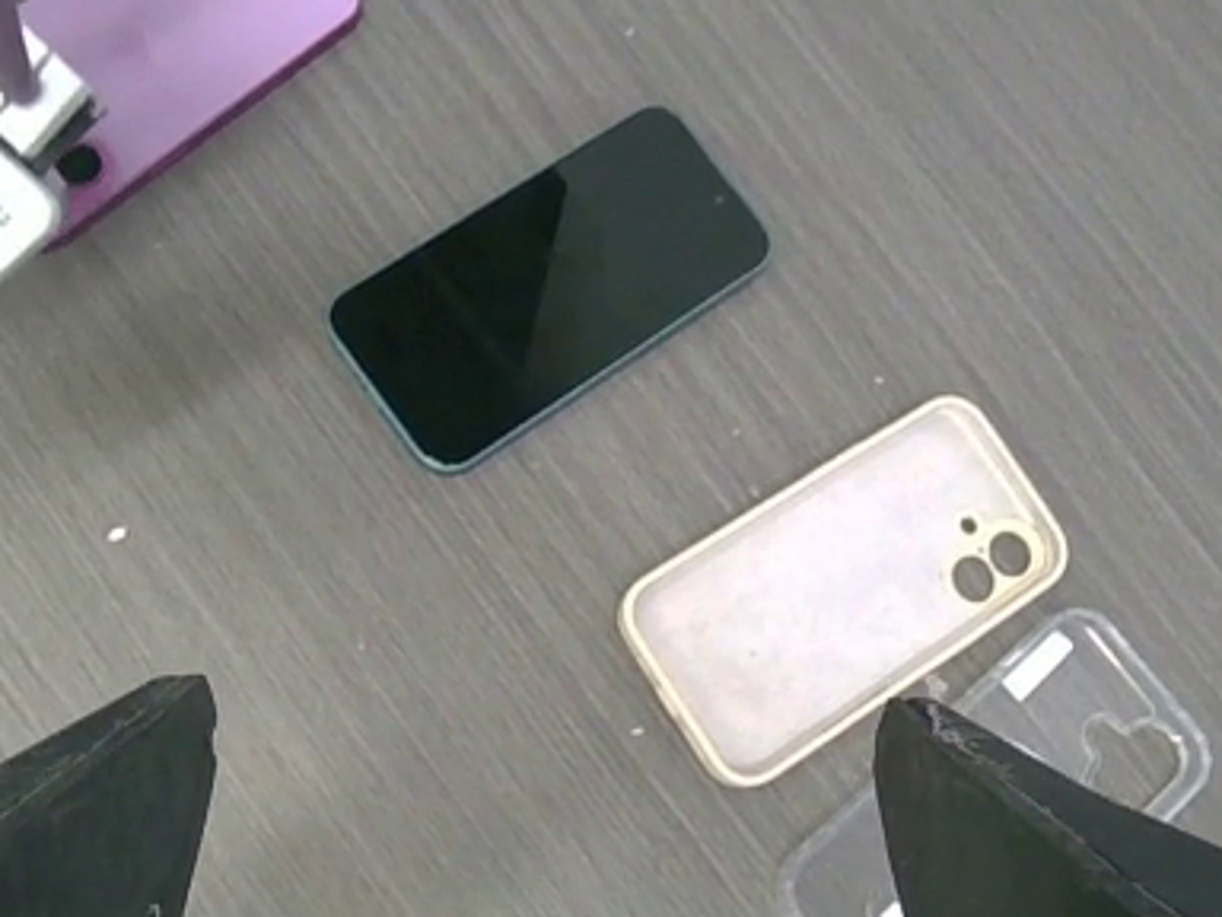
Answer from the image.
How much is the width of the dark phone at x=517, y=307? A rough figure will do.
7 centimeters
The case at x=1070, y=695 and the dark phone at x=517, y=307: distance? A rough figure will do.
23 centimeters
